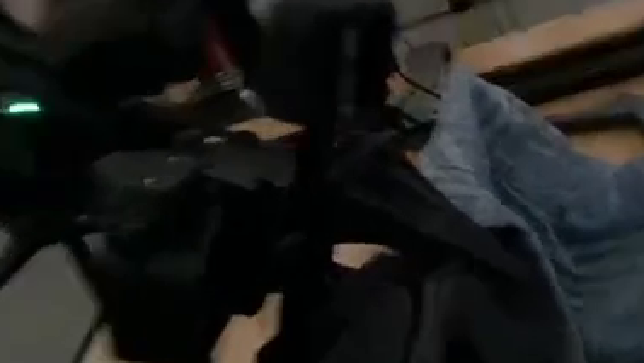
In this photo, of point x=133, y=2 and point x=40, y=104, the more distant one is point x=133, y=2.
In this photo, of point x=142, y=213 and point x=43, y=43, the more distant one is point x=43, y=43.
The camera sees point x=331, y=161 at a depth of 7.7 inches.
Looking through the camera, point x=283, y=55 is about 7.3 inches away.
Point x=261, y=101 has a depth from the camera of 7.7 inches.
